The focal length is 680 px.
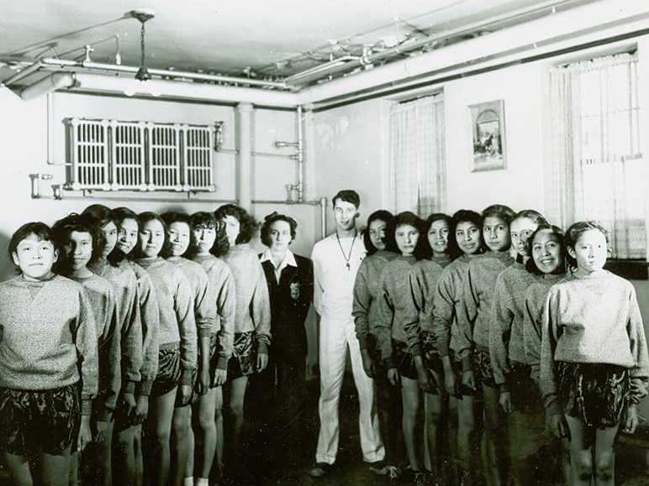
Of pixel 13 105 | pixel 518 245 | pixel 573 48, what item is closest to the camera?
pixel 518 245

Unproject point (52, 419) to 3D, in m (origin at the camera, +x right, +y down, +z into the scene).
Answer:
(-1.12, 0.73, 2.77)

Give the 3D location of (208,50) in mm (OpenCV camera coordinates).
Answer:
(-909, -1501, 5337)

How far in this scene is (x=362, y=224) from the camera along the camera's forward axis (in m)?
6.39

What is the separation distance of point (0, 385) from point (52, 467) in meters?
0.41

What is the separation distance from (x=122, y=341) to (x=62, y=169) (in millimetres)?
2872

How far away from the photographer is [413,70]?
5.09m

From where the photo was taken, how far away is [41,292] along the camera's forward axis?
9.17 ft

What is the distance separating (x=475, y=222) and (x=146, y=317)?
1.91 meters

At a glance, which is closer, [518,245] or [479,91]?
[518,245]

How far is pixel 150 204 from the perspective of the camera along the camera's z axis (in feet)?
19.9

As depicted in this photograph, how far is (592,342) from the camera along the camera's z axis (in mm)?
3034

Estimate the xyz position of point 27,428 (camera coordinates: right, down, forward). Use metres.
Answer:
(-1.21, 0.76, 2.73)

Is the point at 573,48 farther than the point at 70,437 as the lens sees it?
Yes

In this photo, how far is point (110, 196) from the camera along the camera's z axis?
584cm

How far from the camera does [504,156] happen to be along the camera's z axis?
4990 mm

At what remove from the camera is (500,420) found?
141 inches

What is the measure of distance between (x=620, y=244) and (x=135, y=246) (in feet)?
10.0

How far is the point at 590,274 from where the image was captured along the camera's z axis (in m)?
3.13

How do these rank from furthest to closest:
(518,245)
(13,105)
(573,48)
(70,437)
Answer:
1. (13,105)
2. (573,48)
3. (518,245)
4. (70,437)

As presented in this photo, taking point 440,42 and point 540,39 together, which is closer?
point 540,39

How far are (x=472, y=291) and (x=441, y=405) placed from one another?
2.44ft

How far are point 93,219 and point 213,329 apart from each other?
929 millimetres
